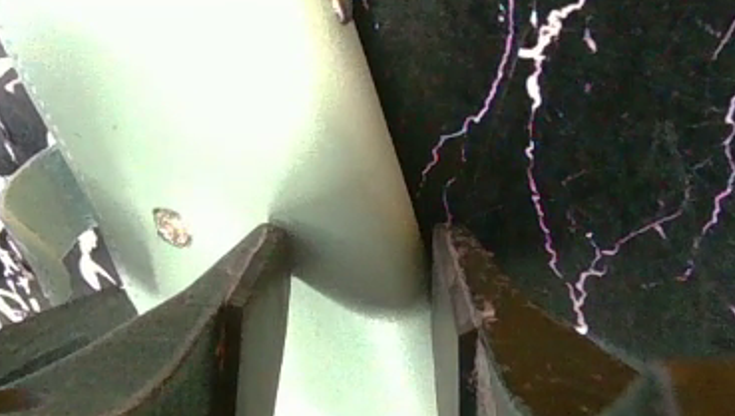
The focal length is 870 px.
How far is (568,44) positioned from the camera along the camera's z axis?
118mm

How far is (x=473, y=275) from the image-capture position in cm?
11.6

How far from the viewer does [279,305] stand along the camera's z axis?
151 millimetres

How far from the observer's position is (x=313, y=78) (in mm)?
129

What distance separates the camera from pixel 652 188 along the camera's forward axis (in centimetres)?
12.3

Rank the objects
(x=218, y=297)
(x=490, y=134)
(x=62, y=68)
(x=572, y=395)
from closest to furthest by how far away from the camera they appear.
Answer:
(x=572, y=395) → (x=218, y=297) → (x=490, y=134) → (x=62, y=68)

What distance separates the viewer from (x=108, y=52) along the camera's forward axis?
0.148 meters

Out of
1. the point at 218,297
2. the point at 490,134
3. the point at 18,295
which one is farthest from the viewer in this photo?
the point at 18,295

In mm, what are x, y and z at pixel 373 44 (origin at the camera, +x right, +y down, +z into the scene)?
(1, -26, 138)

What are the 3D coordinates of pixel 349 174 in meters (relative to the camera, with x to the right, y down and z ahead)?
(-0.003, -0.006, 0.138)

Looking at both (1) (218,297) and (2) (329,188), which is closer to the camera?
(1) (218,297)

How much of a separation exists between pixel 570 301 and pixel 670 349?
1.7 cm

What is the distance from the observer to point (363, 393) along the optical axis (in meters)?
0.165

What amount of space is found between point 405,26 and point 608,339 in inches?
2.42

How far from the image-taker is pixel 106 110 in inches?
6.19

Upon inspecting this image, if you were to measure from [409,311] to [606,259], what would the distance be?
0.037m

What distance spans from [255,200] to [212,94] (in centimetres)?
2.0

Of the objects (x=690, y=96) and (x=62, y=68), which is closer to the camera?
(x=690, y=96)

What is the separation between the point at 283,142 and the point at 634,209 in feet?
0.181

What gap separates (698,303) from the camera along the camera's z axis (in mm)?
130

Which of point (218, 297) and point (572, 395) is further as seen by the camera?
point (218, 297)

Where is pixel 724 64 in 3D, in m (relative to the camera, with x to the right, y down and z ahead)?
(0.046, -0.018, 0.107)

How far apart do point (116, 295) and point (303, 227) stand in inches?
1.82
